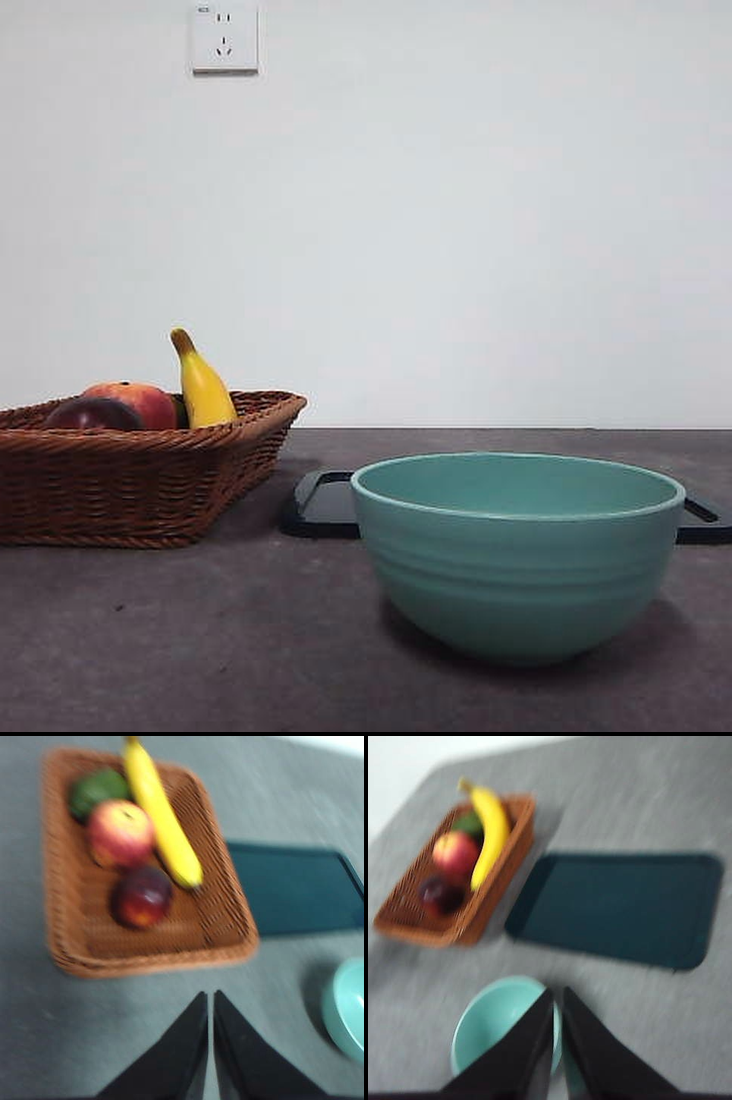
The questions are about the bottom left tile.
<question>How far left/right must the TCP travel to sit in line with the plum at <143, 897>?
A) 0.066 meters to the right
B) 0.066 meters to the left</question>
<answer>B)</answer>
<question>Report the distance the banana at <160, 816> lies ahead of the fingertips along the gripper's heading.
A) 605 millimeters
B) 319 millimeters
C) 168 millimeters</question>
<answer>B)</answer>
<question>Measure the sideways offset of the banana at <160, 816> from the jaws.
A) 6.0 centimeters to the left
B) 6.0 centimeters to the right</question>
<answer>A)</answer>
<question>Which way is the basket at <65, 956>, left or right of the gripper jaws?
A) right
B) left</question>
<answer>B)</answer>
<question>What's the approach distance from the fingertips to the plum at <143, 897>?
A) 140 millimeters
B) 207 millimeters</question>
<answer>B)</answer>
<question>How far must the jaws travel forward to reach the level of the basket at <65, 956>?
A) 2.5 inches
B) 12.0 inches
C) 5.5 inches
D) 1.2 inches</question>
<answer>C)</answer>
